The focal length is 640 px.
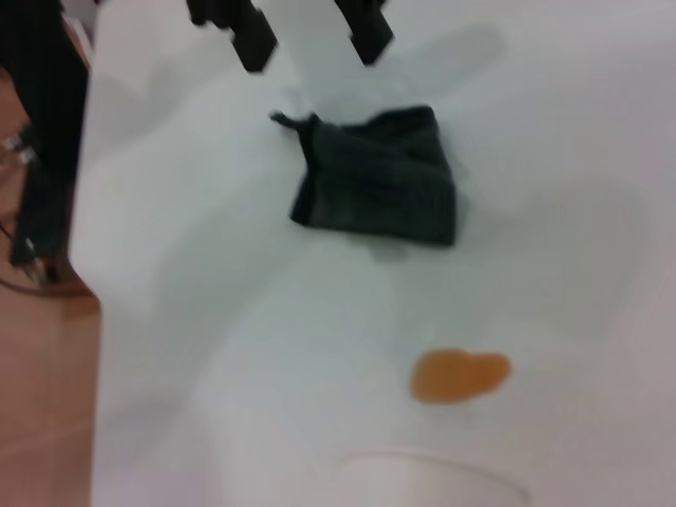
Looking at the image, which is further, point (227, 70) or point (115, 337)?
point (227, 70)

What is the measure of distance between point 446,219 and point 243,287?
123mm

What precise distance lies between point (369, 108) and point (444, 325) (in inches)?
7.71

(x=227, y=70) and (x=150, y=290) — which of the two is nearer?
(x=150, y=290)

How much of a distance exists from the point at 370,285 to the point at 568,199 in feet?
0.420

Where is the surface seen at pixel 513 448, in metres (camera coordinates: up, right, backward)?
(-0.086, 0.076, -0.288)

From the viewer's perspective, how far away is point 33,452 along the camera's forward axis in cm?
124.8

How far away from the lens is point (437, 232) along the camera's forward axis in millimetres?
358

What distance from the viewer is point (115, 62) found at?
0.560 m

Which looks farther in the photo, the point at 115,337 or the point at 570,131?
the point at 570,131

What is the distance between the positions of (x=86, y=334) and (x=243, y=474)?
1233 millimetres

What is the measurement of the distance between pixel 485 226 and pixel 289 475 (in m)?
0.176

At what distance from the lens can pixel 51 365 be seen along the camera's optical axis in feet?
4.526

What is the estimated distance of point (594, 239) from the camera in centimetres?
35.4

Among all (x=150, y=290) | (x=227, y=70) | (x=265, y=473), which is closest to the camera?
(x=265, y=473)

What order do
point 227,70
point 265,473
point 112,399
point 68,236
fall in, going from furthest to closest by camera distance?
point 68,236, point 227,70, point 112,399, point 265,473

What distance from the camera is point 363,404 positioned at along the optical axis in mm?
313

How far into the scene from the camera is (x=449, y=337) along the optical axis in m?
0.328

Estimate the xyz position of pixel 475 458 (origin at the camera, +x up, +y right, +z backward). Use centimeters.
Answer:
(-9.1, 5.9, -28.8)

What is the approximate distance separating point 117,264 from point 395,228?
17.5 cm

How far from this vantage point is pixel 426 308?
0.342 meters

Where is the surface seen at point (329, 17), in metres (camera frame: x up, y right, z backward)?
(0.205, -0.014, -0.552)

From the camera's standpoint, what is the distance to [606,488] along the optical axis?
272mm
